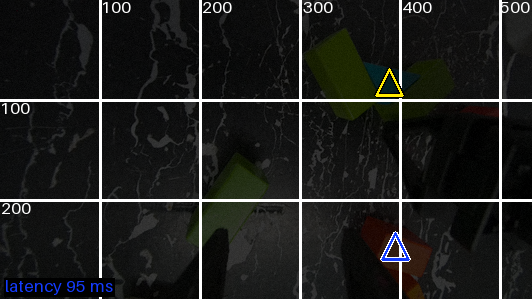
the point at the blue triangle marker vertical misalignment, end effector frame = down 9.5 centimetres
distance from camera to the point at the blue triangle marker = 19.5 centimetres
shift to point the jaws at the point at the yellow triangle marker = right 8.2 centimetres and up 3.1 centimetres
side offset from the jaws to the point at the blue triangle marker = right 9.6 centimetres
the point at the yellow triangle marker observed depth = 17.7 centimetres
